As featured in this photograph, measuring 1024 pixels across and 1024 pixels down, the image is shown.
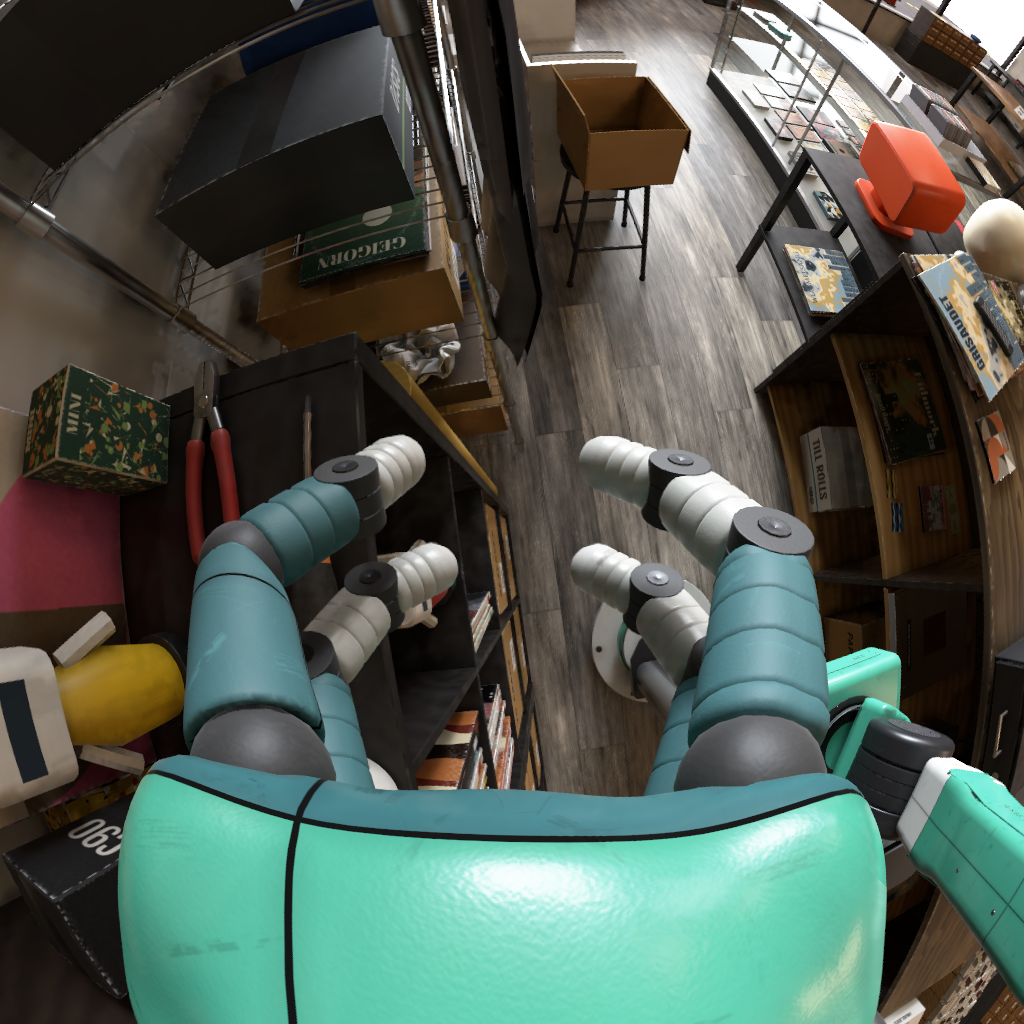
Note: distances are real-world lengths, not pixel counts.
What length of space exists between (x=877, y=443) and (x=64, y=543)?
5.432 feet

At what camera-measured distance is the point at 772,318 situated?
1641 millimetres

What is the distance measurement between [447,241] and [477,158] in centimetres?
181.8

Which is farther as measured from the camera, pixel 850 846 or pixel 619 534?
pixel 619 534

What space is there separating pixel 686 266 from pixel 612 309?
445mm

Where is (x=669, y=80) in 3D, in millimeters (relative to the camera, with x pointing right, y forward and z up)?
(1032, 1836, 2828)

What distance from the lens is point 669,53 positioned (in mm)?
1873

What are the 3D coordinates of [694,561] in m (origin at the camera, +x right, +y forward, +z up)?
(0.683, 1.580, -0.185)

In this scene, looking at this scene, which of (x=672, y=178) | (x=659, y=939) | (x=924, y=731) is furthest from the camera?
(x=672, y=178)

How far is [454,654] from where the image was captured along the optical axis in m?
0.618

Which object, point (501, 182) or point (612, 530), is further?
point (612, 530)

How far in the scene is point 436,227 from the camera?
0.605m

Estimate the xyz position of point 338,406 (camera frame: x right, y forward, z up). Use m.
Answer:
(-0.128, 0.309, 0.078)

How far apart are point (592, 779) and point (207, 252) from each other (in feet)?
6.280

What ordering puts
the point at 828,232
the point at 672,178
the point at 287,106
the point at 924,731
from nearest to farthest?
the point at 924,731, the point at 287,106, the point at 672,178, the point at 828,232

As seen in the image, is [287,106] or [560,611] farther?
[560,611]

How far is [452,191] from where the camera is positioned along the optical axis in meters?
0.391

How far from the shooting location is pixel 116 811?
177mm

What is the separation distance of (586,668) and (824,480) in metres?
1.118

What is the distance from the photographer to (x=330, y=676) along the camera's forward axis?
9.4cm

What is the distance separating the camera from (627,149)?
0.949 metres

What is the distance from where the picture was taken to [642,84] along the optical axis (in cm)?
93.6

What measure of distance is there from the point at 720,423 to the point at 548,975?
6.034 feet
